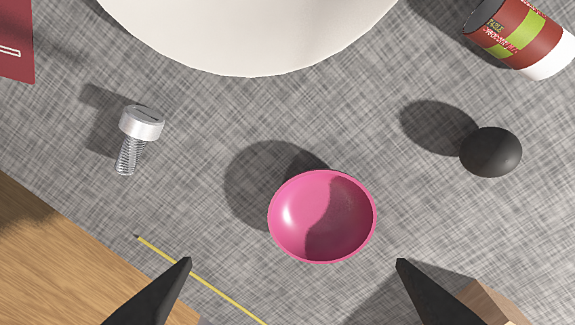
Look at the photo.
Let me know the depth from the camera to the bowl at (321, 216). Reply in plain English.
Around 25.8 cm.
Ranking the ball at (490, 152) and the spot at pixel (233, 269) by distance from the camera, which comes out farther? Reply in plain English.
Probably the spot at pixel (233, 269).
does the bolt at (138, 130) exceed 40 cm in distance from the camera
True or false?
False.
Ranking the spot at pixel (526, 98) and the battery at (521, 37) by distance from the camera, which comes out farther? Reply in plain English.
The spot at pixel (526, 98) is deeper.
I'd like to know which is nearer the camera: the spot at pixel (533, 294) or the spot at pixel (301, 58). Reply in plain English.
The spot at pixel (301, 58), by the look of it.
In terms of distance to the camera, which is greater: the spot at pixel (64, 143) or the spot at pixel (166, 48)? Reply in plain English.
The spot at pixel (64, 143) is more distant.
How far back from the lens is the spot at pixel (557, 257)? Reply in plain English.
The camera is 26.7 cm from the spot at pixel (557, 257).
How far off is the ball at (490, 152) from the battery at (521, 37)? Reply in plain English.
Looks like 7.5 cm.
